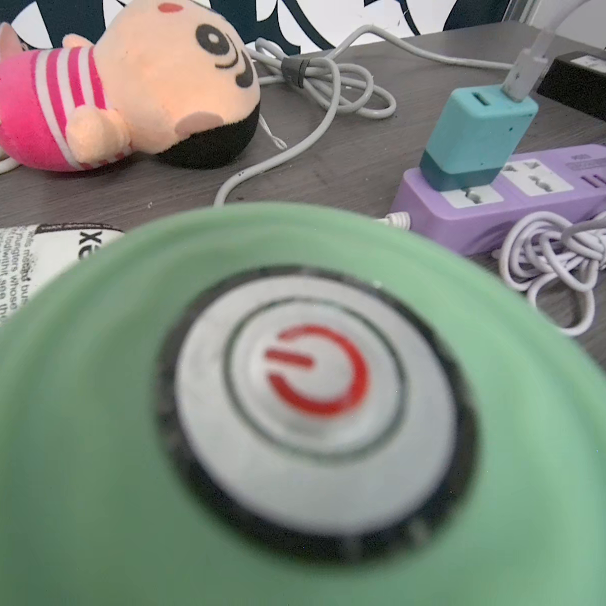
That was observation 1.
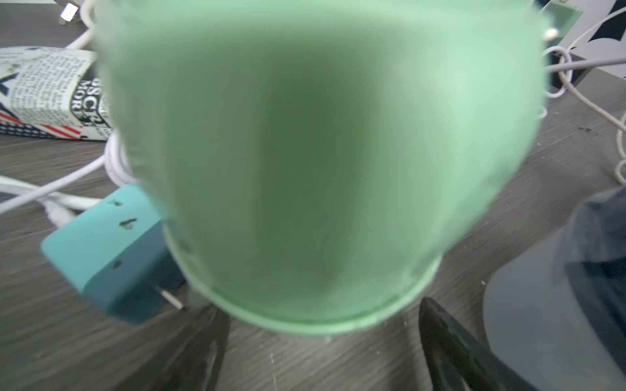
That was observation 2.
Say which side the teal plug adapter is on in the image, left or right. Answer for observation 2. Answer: left
